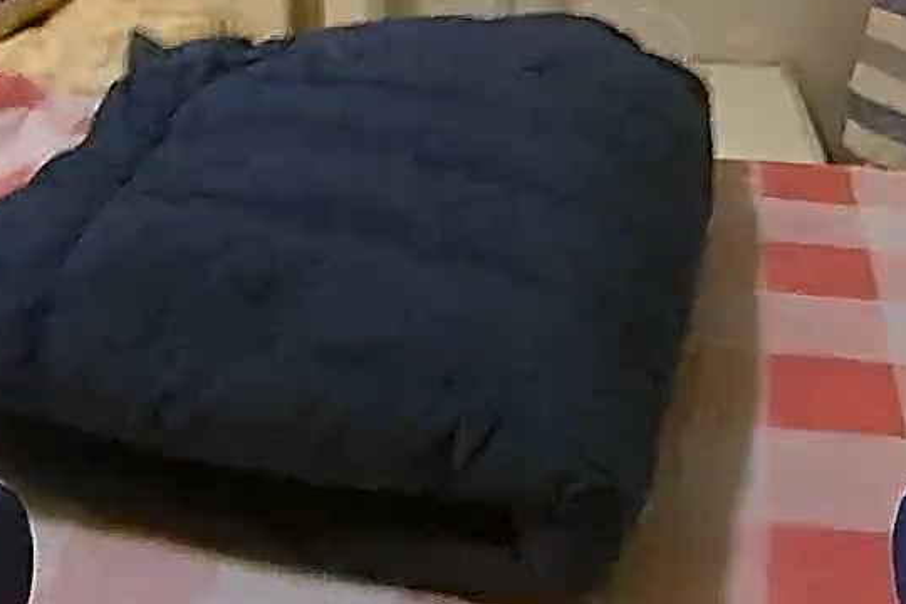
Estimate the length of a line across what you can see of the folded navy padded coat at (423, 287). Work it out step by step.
Physical size ≈ 22.4 cm
Endpoints: (1, 196), (683, 344)
Size in the image = √((683 − 1)² + (344 − 196)²) = 698 px
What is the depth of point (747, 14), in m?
1.288
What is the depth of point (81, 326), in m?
0.264
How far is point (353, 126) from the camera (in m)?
0.348
